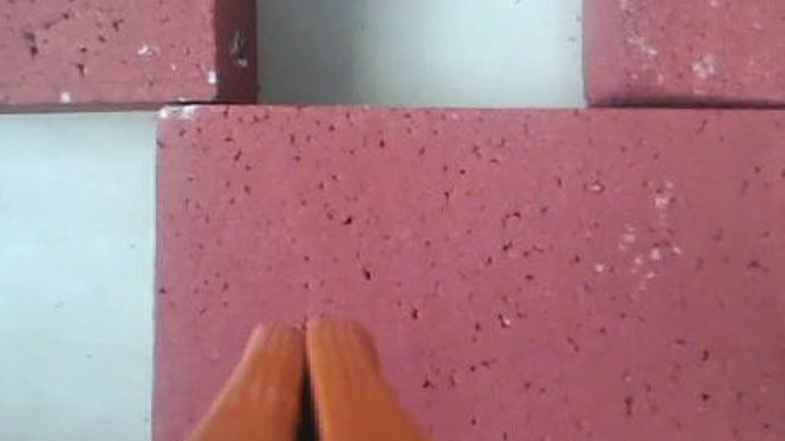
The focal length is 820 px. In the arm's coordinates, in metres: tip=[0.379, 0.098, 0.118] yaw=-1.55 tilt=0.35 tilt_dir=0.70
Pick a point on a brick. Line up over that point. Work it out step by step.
Brick: at (604, 297)
Going straight down, the gripper lands at: (383, 264)
Gap right in the image ≈ 0.053 m
Gap up in the image ≈ -0.004 m
Image right, in the arm's axes = (cos(yaw), sin(yaw)) = (cos(-1.55), sin(-1.55)) = (0.021, -1.000)
Image up, in the arm's axes = (-sin(yaw), cos(yaw)) = (1.000, 0.021)
Move = gap right * image right + gap up * image up = 0.053 * (0.021, -1.000) + (-0.004) * (1.000, 0.021) = (-0.003, -0.053) m
New position = tip + move = (0.379, 0.098) + (-0.003, -0.053) = (0.376, 0.045) m
Distance to move = sqrt((-0.003)^2 + (-0.053)^2) = 0.053 m
Lined up before the move (within 0.02 m)? 0.053 >= 0.02, so no
